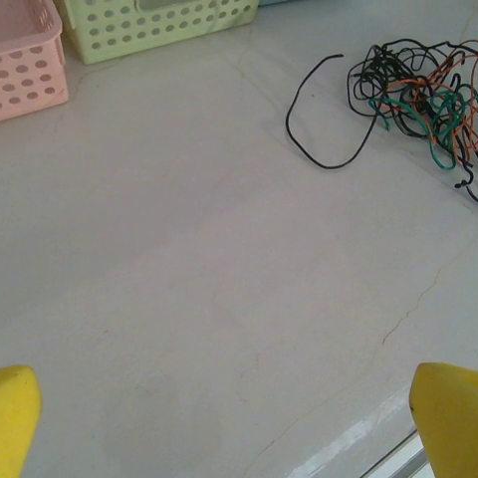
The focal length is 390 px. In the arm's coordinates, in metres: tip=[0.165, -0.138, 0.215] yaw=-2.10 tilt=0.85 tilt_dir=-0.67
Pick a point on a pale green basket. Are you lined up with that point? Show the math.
Pale green basket: at (106, 29)
Spot straight below the gripper: (178, 395)
Gap right in the image ≈ -0.077 m
Gap up in the image ≈ 0.296 m
Image right, in the arm's axes = (cos(yaw), sin(yaw)) = (cos(-2.10), sin(-2.10)) = (-0.505, -0.863)
Image up, in the arm's axes = (-sin(yaw), cos(yaw)) = (0.863, -0.505)
Move = gap right × image right + gap up × image up = -0.077 × (-0.505, -0.863) + 0.296 × (0.863, -0.505) = (0.294, -0.083) m
Goal = tip + move = (0.165, -0.138) + (0.294, -0.083) = (0.459, -0.221) m
Length of the move = √(0.294² + (-0.083)²) = 0.305 m
Lined up (within 0.02 m)? 0.305 ≥ 0.02, so no
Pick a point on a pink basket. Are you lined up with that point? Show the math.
Pink basket: at (17, 64)
Spot straight below the gripper: (178, 395)
Gap right in the image ≈ -0.131 m
Gap up in the image ≈ 0.226 m
Image right, in the arm's axes = (cos(yaw), sin(yaw)) = (cos(-2.10), sin(-2.10)) = (-0.505, -0.863)
Image up, in the arm's axes = (-sin(yaw), cos(yaw)) = (0.863, -0.505)
Move = gap right × image right + gap up × image up = -0.131 × (-0.505, -0.863) + 0.226 × (0.863, -0.505) = (0.261, -0.001) m
Goal = tip + move = (0.165, -0.138) + (0.261, -0.001) = (0.426, -0.139) m
Length of the move = √(0.261² + (-0.001)²) = 0.261 m
Lined up (within 0.02 m)? 0.261 ≥ 0.02, so no
